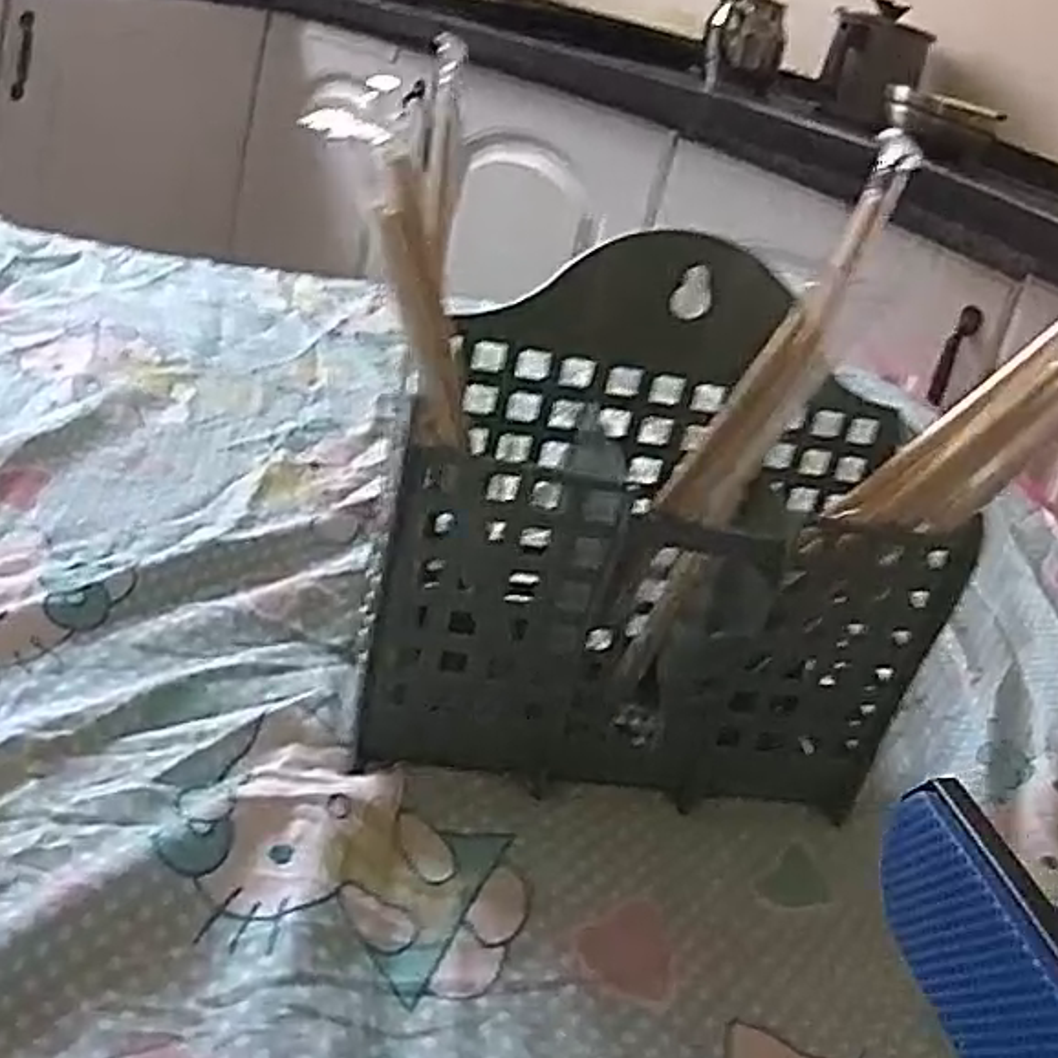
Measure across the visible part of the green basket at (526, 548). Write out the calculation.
True span ~ 17.4 cm
Edges: (648, 786), (722, 240)
Span in pixels = sqrt((722 - 648)**2 + (786 - 240)**2) = 551 px
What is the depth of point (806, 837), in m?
0.339
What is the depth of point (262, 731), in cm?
33.6
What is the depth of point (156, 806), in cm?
29.5
